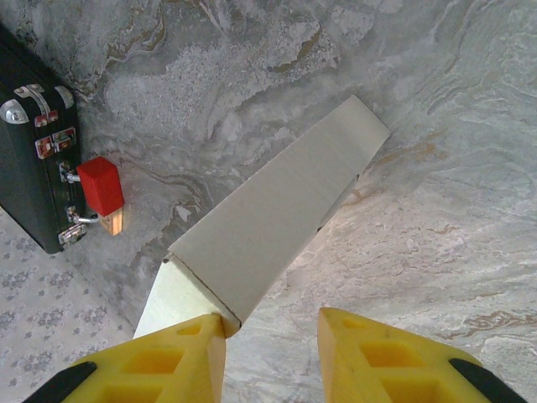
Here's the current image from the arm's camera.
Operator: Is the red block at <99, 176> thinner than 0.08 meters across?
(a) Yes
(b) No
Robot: a
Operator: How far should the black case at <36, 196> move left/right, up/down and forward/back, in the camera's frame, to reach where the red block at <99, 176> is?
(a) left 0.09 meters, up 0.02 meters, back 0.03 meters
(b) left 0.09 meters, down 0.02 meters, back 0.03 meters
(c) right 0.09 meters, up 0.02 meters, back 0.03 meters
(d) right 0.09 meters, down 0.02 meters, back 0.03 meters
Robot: c
